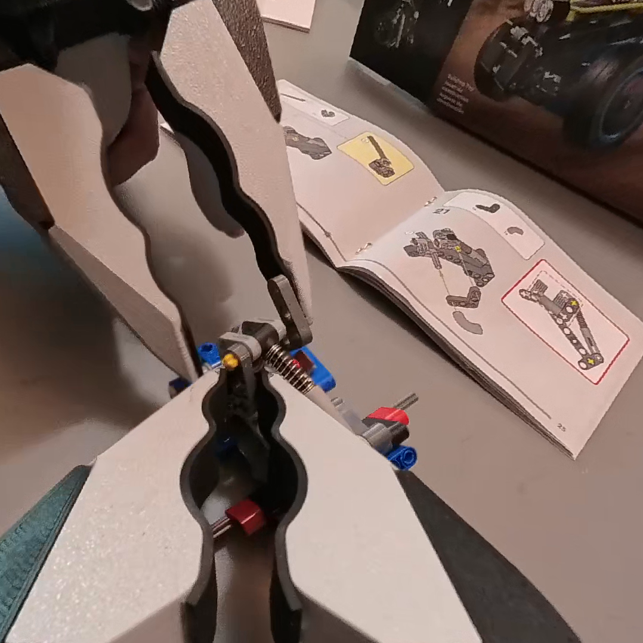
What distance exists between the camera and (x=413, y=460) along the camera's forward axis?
0.17 meters

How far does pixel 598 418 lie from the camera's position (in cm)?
23.5

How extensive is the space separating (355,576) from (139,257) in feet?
0.37

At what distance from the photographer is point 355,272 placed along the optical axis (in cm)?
24.4

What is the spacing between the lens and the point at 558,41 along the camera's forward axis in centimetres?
32.1

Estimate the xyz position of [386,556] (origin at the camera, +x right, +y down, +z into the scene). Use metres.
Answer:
(0.010, 0.038, 0.073)

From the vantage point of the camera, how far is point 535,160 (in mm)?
356

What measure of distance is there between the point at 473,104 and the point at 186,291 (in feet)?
0.78

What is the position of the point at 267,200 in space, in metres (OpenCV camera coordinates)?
(-0.020, -0.036, 0.163)

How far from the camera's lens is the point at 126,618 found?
2.20 inches

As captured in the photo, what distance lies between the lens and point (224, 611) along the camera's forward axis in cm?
13.5

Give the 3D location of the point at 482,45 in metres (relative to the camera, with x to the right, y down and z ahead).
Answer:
(0.086, -0.153, 0.339)

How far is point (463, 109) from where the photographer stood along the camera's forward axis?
1.184 ft

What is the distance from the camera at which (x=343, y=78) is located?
0.38 meters
